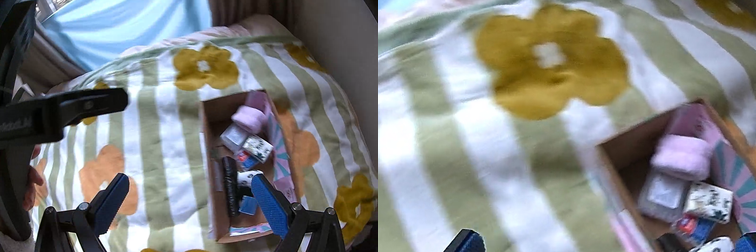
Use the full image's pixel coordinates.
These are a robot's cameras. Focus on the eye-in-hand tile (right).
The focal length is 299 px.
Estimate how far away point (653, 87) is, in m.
0.48
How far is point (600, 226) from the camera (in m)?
0.41
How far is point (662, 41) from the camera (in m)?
0.52
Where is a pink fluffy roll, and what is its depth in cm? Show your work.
Pixel: (683, 163)
Edge pixels: (654, 153), (710, 161)
Apparent span = sqrt((710 - 654)^2 + (161 - 153)^2) = 57 px
Physical span ≈ 7.7 cm
Distance = focal length * physical span / apparent span = 299 * 7.7 / 57 = 40.4 cm
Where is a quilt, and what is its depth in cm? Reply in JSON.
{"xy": [441, 153], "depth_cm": 37.1}
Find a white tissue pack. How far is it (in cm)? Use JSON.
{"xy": [710, 202], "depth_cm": 38.9}
